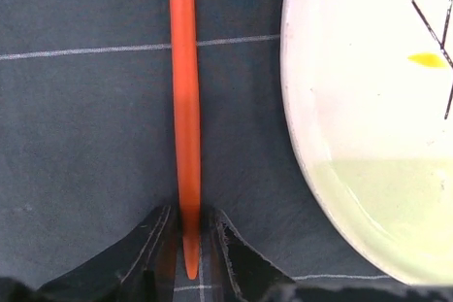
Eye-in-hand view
Ignoring sideways offset, the orange fork is ahead of the fingertips along the gripper's pointing direction by 1.5 cm.
Ignoring sideways offset, the plate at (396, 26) is ahead of the fingertips along the gripper's pointing direction by 3.0 cm.
The TCP must translate sideways to align with the plate, by 6.5 cm right.
Relative to the jaws, the side-to-side position of the orange fork is 0.1 cm left.
